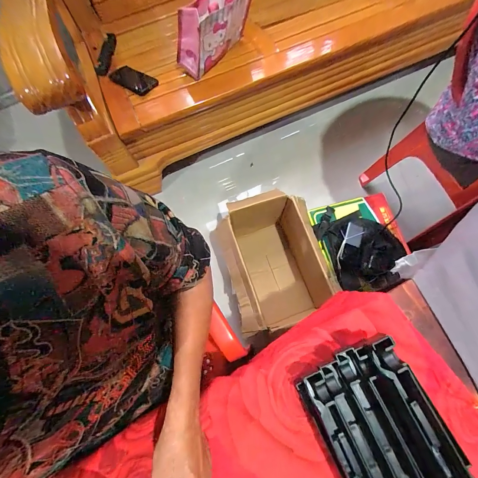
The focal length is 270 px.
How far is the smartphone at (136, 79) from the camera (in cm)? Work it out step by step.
Edges: (113, 70), (152, 90)
Actual size across the view ≈ 13.9 cm
Apparent size = sqrt((152 - 113)^2 + (90 - 70)^2) = 44 px
Distance = focal length * actual size / apparent size = 270 * 13.9 / 44 = 85.3 cm
